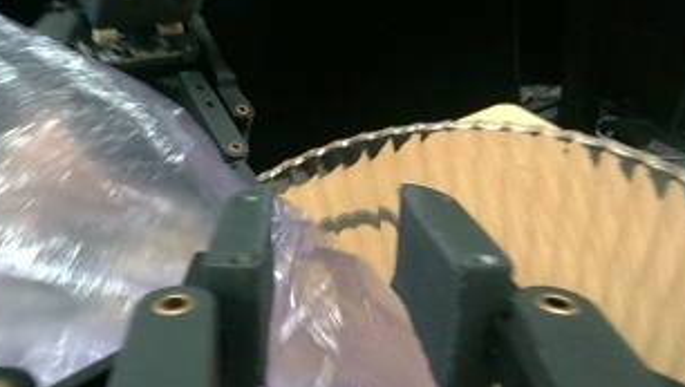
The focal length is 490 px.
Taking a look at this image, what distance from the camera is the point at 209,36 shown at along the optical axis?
0.207m

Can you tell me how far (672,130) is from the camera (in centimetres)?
146.8

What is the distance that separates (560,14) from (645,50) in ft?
0.869

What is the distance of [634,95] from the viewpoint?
1510 mm

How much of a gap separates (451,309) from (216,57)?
164 millimetres

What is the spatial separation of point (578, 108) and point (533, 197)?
1.581m

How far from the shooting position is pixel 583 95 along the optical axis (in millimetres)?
1607

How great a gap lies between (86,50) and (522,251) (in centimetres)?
21.1

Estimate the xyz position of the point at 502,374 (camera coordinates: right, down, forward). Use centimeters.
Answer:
(2.5, 2.8, 7.8)

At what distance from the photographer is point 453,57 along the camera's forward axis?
1.456m

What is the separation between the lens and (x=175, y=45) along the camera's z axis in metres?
0.190

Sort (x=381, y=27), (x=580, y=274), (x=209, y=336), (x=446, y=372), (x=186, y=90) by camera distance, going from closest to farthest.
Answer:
(x=209, y=336), (x=446, y=372), (x=186, y=90), (x=580, y=274), (x=381, y=27)

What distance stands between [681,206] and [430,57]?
1308mm

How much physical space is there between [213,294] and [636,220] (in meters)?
0.183

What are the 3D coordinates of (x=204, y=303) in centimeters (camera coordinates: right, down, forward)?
(-2.0, 1.6, 6.8)

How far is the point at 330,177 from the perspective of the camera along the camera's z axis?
244 millimetres

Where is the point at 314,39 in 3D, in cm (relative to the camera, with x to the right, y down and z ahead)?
(-7.3, -39.1, 123.4)

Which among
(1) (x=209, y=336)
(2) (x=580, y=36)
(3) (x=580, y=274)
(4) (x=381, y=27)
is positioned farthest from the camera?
(2) (x=580, y=36)

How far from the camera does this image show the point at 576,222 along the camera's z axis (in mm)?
221

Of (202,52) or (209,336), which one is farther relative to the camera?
(202,52)

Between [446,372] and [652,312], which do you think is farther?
[652,312]

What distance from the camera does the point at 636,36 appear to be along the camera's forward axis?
1415 mm

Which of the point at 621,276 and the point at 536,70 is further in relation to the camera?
the point at 536,70
